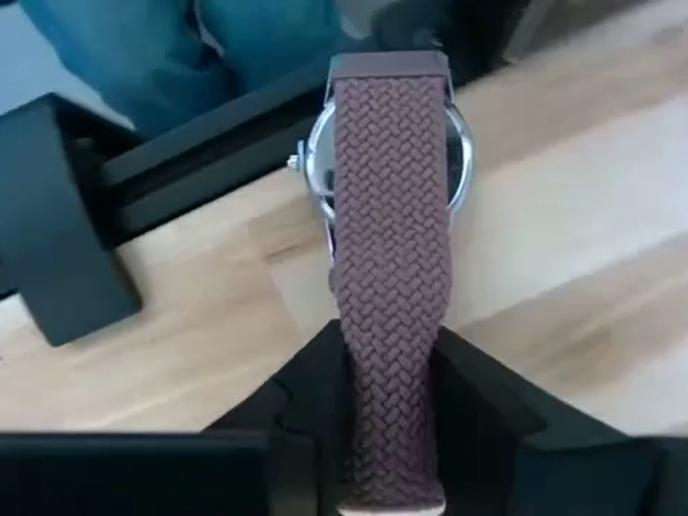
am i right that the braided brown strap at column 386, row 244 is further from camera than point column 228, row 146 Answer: no
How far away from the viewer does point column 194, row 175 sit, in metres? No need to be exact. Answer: around 0.11 m
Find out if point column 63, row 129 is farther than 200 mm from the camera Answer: no
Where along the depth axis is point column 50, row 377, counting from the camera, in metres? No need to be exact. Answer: around 0.12 m
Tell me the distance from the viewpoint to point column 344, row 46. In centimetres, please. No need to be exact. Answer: around 11 cm
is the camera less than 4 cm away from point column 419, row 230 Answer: no
